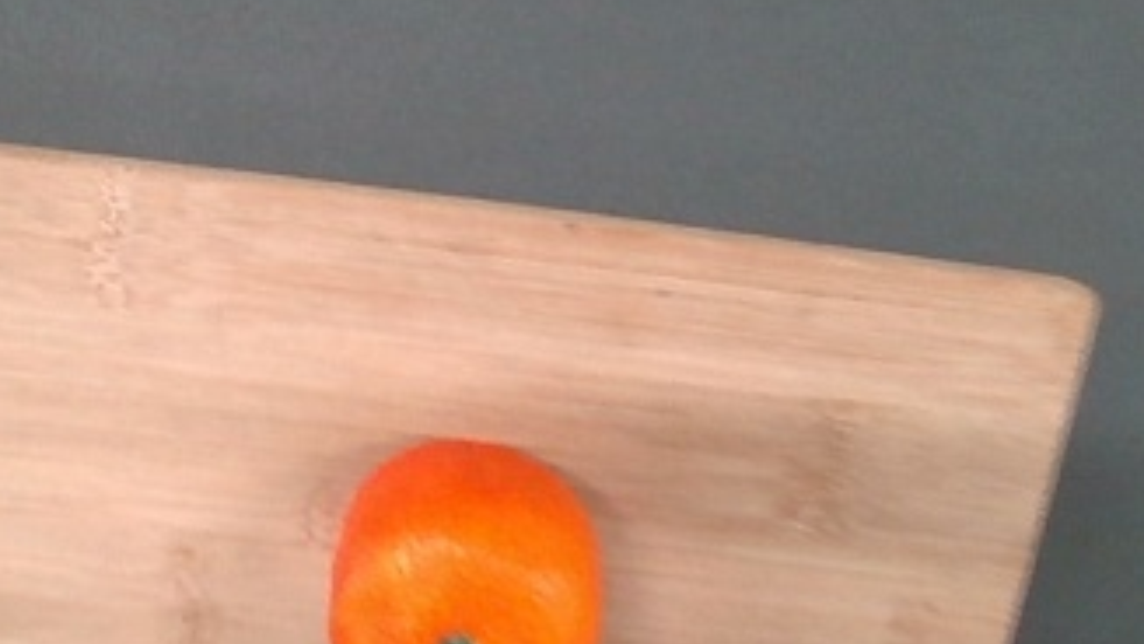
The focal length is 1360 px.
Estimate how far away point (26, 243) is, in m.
0.333
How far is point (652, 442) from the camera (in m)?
0.340
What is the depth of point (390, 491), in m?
0.318
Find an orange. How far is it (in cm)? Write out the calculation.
Position in the image: (463, 582)
Endpoints: (330, 591), (599, 591)
Size in pixels = 599 - 330 = 269 px
True size ≈ 6.0 cm
Distance = focal length * true size / size in pixels = 1360 * 6.0 / 269 = 30.3 cm
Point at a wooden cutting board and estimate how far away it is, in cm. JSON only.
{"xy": [82, 397], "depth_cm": 34.4}
